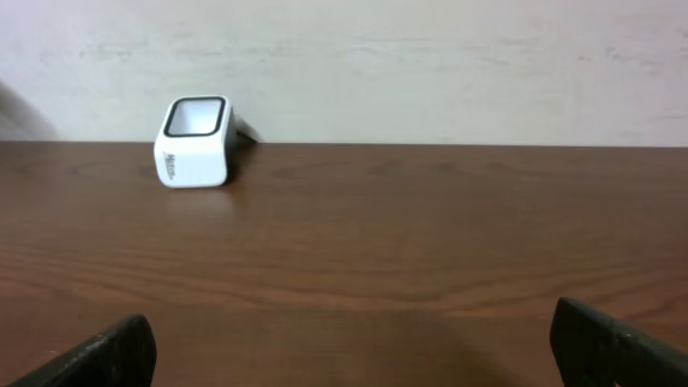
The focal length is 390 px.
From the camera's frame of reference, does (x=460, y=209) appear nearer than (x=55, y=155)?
Yes

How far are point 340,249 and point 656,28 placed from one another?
0.50m

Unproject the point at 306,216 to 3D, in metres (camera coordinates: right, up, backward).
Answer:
(-0.042, -0.026, -0.438)

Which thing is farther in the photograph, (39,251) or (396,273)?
(39,251)

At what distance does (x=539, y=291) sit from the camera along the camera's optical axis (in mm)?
328

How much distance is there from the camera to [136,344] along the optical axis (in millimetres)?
86

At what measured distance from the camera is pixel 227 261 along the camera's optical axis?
0.37 meters

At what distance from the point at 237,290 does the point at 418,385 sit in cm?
17.1

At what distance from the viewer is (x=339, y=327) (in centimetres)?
30.1

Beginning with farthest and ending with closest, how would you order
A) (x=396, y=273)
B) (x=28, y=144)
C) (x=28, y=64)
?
(x=28, y=144) > (x=28, y=64) > (x=396, y=273)

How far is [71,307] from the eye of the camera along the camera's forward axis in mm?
326

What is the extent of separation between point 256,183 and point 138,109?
0.874ft

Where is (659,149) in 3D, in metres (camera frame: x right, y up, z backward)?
(0.466, 0.065, -0.571)

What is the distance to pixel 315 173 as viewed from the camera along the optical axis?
0.53 meters

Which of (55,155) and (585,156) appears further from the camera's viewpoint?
(55,155)

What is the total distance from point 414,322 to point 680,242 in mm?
292

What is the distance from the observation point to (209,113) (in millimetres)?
516

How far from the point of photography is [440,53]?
1.766ft

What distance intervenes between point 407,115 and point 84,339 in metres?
0.47

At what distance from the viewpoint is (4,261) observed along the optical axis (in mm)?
381

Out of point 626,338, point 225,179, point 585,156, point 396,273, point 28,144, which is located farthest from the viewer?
point 28,144

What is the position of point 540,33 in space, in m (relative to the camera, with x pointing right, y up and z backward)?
(0.261, 0.212, -0.515)

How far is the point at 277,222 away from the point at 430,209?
172 mm
